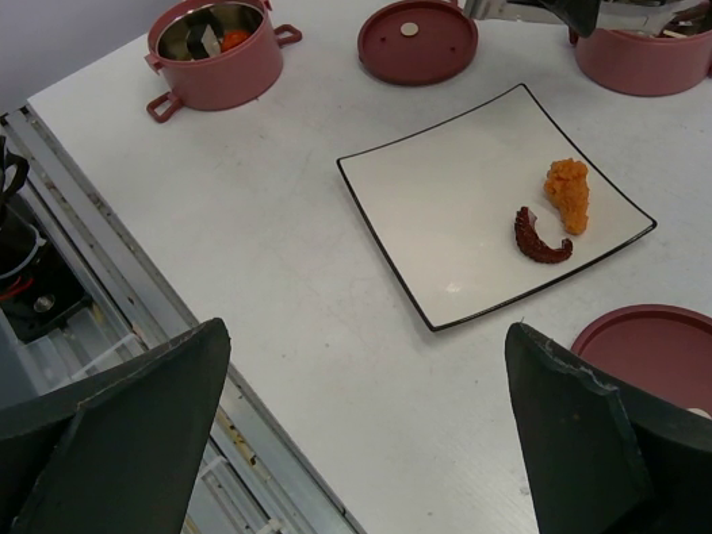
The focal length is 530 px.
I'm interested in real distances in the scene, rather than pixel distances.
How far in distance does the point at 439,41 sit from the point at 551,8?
0.786 ft

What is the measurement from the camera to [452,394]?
405mm

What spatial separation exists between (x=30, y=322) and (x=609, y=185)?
54.7cm

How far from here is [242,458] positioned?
409 mm

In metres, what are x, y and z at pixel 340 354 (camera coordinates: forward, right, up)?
(0.440, -0.012, -0.073)

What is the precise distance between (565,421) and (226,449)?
365 mm

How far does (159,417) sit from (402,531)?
0.30 metres

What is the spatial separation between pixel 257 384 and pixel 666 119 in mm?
474

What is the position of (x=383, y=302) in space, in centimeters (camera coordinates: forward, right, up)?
(46.0, 2.5, -3.1)

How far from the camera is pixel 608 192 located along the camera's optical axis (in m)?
0.47

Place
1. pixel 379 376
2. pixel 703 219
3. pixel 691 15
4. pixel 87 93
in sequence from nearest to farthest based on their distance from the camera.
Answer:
1. pixel 379 376
2. pixel 703 219
3. pixel 691 15
4. pixel 87 93

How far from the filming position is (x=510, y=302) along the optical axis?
1.397 ft

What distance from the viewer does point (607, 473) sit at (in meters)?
0.08

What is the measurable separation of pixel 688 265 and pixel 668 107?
0.20m

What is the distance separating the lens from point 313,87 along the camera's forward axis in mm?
639

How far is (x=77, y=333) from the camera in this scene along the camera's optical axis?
1.646 ft

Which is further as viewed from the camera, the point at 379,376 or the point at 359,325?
the point at 359,325

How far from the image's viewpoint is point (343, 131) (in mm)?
588

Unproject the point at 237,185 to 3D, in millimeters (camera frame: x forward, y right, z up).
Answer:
(568, -124, 85)

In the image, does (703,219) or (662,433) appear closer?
(662,433)

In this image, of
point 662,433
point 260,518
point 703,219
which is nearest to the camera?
point 662,433

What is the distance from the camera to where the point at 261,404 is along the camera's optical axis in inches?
16.90

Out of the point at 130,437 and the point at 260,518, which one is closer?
the point at 130,437
